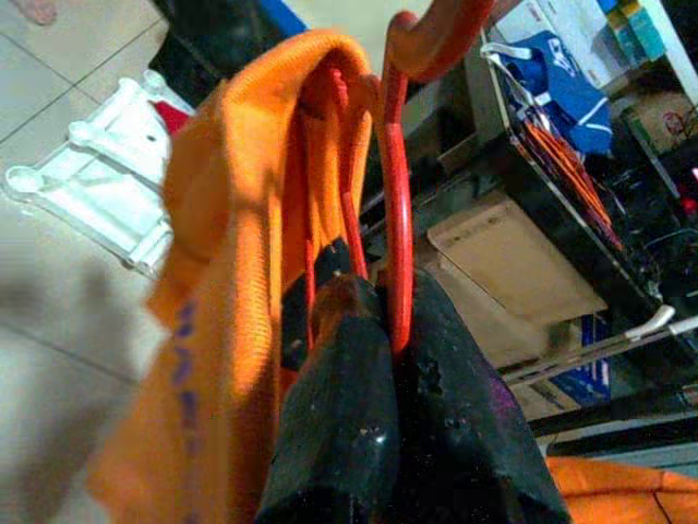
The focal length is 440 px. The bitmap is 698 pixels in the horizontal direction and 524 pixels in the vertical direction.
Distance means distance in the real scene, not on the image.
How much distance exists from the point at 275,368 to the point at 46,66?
1.19m

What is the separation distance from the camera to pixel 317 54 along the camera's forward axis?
0.440 feet

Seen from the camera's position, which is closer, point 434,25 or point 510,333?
point 434,25

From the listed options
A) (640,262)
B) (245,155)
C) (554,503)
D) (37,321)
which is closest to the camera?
(554,503)

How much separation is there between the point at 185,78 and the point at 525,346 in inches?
44.80

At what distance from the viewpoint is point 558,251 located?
97.7 centimetres

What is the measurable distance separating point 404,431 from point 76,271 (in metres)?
0.94

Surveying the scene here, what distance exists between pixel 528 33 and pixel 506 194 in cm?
61.7

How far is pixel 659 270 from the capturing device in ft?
3.42

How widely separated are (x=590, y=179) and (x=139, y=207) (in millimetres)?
1027

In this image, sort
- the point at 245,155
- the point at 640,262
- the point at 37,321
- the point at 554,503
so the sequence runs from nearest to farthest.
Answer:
the point at 554,503 < the point at 245,155 < the point at 37,321 < the point at 640,262

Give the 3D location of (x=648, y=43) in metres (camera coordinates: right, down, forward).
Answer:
(0.735, -0.517, 1.064)

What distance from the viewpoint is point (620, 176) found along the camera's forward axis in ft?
3.63

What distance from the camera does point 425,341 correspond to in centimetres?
6.8

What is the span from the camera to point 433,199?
90.6cm

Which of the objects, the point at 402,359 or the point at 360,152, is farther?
the point at 360,152

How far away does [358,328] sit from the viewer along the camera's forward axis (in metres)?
0.07

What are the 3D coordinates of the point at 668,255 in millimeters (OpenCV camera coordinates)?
(773, -1, 1047)

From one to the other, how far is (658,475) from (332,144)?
725mm

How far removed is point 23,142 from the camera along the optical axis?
0.88 metres

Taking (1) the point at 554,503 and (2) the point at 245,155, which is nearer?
(1) the point at 554,503

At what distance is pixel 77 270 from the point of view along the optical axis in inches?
33.12

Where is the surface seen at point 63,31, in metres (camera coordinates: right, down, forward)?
(-0.678, -0.542, 1.062)
